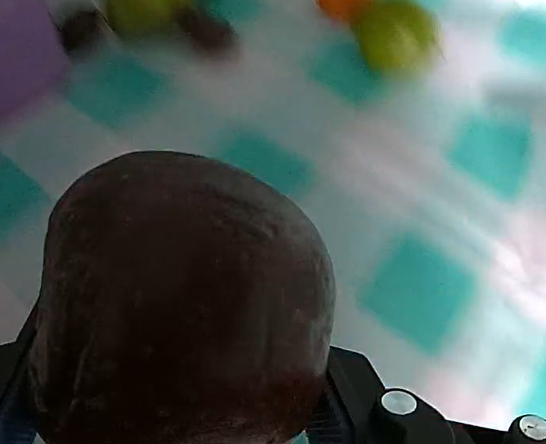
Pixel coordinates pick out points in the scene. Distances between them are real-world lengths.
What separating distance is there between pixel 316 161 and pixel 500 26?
0.616 feet

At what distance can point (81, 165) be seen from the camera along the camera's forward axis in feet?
0.92

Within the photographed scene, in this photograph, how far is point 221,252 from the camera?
7.8 cm

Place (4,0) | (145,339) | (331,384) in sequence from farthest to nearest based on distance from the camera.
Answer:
(4,0)
(331,384)
(145,339)

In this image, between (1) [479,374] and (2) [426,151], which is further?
(2) [426,151]

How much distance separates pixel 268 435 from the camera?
0.274ft

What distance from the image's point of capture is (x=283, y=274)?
0.08m

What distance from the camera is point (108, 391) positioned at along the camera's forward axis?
0.07 metres

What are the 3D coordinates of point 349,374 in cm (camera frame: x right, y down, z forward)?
(1.7, 3.1, 9.5)

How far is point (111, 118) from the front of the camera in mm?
298

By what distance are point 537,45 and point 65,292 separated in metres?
0.35

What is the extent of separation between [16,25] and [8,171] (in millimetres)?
95

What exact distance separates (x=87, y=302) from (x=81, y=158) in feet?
0.77

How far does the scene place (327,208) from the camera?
0.28 metres

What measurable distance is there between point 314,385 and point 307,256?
25 mm

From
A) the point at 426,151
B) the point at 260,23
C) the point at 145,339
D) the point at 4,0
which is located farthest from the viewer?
the point at 260,23

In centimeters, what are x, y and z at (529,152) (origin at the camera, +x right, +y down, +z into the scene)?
(16.6, -4.0, 27.6)

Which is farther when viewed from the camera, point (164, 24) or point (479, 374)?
point (164, 24)

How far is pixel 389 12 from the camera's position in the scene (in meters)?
0.28

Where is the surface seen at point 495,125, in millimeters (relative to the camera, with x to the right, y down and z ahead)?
(154, -61, 299)

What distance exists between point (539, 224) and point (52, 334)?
0.879 ft

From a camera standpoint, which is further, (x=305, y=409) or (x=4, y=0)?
(x=4, y=0)

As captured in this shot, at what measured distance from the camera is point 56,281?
0.08 m
